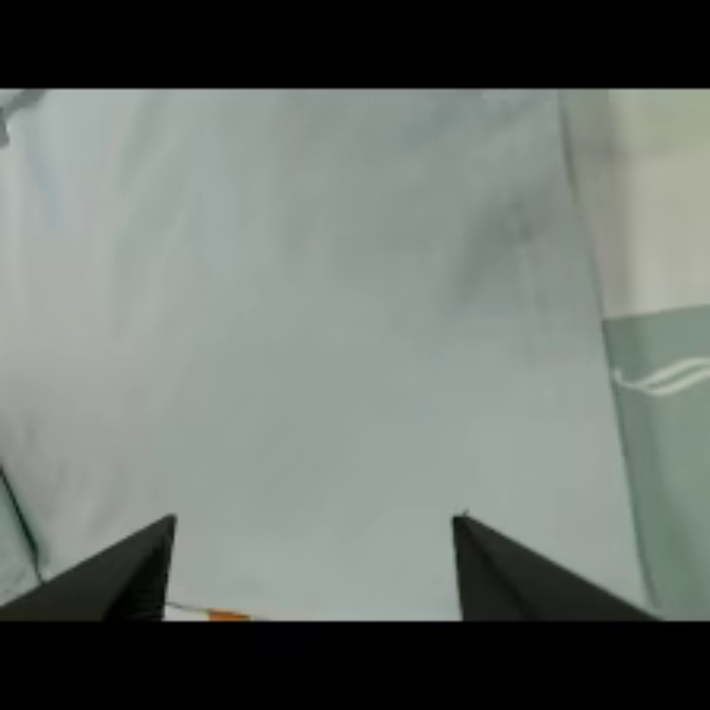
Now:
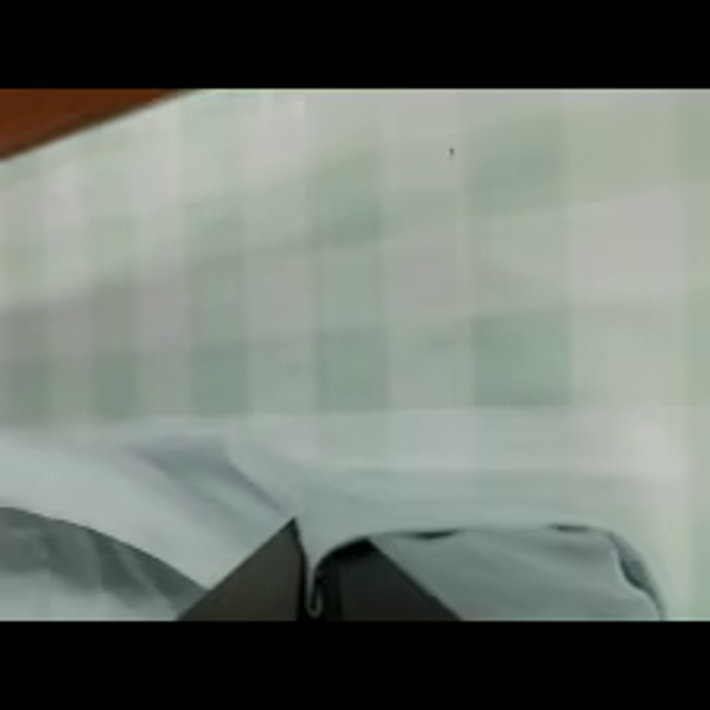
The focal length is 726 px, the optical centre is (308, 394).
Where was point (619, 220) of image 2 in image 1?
out of view
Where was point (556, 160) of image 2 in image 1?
out of view
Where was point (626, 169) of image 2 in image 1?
out of view
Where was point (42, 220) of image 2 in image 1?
out of view
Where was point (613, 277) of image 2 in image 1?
out of view
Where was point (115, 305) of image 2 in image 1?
out of view
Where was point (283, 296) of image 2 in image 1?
out of view
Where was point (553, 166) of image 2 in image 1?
out of view
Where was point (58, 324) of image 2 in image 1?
out of view
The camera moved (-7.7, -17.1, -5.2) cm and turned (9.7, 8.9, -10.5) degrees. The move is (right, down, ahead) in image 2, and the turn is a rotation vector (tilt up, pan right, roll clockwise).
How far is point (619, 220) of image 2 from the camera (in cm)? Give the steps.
In image 1: out of view, so can't triangulate
Depth ≈ 26.8 cm
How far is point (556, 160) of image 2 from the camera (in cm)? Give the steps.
In image 1: out of view, so can't triangulate
Depth ≈ 28.0 cm
